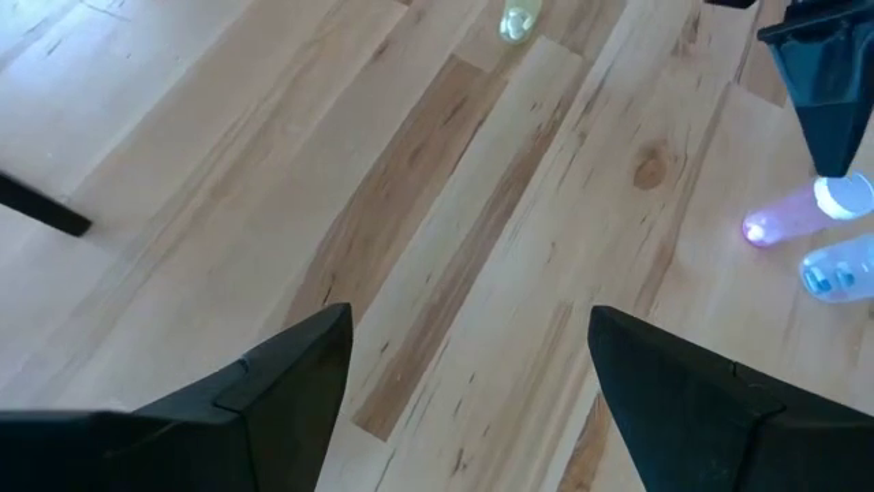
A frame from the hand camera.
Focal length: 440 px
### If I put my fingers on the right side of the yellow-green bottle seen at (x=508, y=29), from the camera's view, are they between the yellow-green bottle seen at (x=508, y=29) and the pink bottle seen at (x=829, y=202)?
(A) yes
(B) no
A

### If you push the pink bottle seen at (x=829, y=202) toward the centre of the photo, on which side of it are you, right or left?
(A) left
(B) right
B

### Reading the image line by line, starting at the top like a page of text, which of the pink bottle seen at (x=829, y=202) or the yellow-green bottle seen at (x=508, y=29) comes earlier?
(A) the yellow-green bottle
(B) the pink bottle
A

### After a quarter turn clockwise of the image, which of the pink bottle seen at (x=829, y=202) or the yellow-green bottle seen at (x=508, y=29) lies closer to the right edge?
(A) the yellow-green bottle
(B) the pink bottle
A

